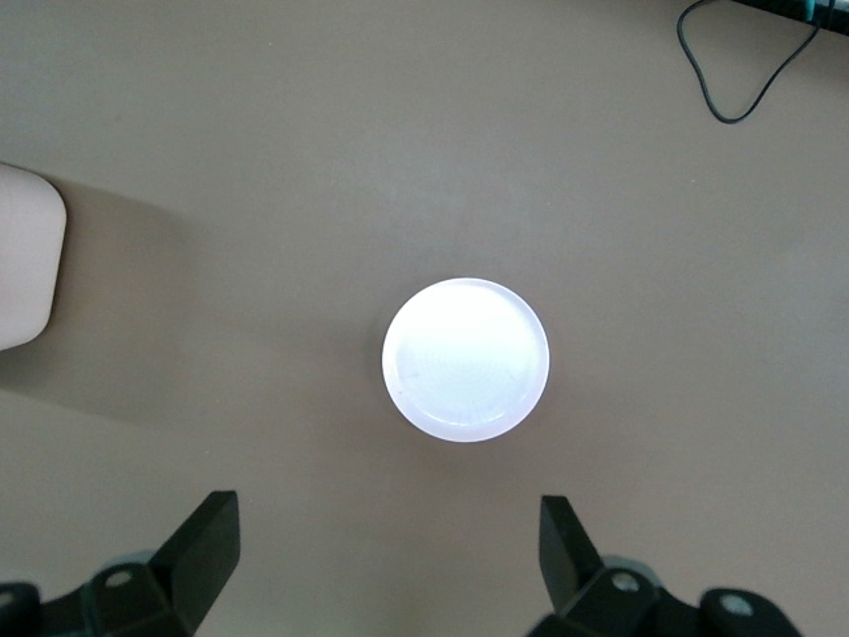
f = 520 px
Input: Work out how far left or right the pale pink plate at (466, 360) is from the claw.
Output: right by 5.8 cm
